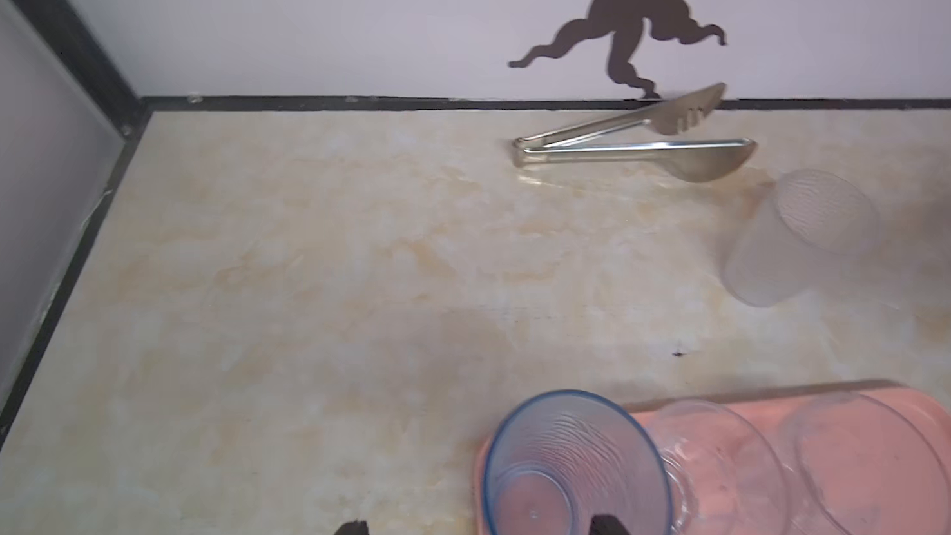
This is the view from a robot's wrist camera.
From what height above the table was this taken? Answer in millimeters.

341 mm

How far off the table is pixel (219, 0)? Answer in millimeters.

86 mm

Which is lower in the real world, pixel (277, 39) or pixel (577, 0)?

Pixel (277, 39)

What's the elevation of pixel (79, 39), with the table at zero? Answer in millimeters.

68 mm

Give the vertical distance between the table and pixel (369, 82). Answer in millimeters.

0 mm

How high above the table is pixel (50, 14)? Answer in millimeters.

92 mm

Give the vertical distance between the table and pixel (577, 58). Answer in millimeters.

27 mm

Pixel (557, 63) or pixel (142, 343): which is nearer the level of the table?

Pixel (142, 343)

